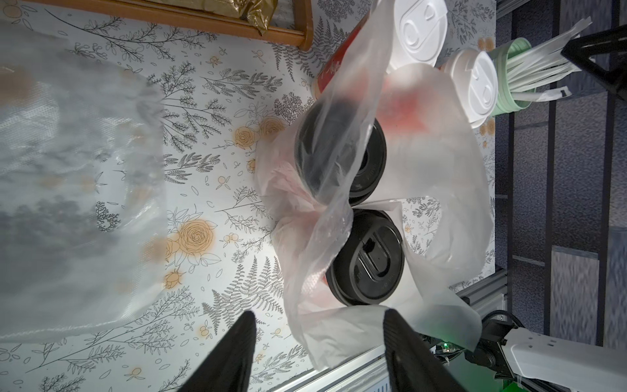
In the gripper's forward direction, the gap from the tips to the black lid at (369, 174) measures 113 mm.
Lining the jaws up with the black lid at (369, 174) requires a translation of 45 mm to the right and 17 mm up.
The lateral shift required before the jaws line up with the plastic carrier bag at (81, 276) is 258 mm to the left.
From the viewpoint of this photo, the plastic carrier bag at (81, 276) is 241 mm away.
